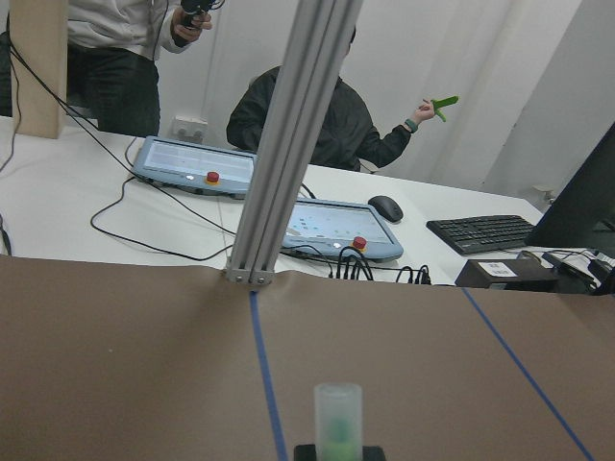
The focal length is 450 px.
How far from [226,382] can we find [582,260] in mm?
1146

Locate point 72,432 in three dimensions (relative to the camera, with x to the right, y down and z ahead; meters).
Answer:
(-0.210, 0.179, 0.397)

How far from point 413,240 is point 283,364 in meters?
0.712

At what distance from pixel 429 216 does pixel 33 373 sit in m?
1.119

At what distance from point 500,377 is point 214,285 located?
1.410ft

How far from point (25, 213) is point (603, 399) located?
100.6 centimetres

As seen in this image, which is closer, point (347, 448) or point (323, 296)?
point (347, 448)

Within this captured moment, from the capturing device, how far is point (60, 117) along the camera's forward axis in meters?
1.056

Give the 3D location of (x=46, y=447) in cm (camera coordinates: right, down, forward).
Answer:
(-22.4, 18.4, 38.0)

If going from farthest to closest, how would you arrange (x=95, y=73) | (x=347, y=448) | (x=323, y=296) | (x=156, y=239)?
1. (x=95, y=73)
2. (x=156, y=239)
3. (x=323, y=296)
4. (x=347, y=448)

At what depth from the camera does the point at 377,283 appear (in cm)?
75.3

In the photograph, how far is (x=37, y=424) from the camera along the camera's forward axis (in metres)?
0.392

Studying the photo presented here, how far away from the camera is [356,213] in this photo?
1147 mm

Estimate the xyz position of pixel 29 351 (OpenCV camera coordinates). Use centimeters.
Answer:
(-28.2, 12.0, 45.0)

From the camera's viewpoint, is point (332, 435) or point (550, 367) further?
point (550, 367)

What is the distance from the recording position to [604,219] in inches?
40.34

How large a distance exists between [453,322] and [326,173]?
2.450 feet

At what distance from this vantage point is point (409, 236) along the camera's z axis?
1.181 meters

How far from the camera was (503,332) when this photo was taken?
743 millimetres

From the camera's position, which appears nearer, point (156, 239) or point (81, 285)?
point (81, 285)

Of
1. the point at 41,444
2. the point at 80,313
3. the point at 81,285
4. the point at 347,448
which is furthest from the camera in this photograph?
the point at 81,285

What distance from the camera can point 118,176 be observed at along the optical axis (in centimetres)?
100.1

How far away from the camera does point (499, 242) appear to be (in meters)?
1.287
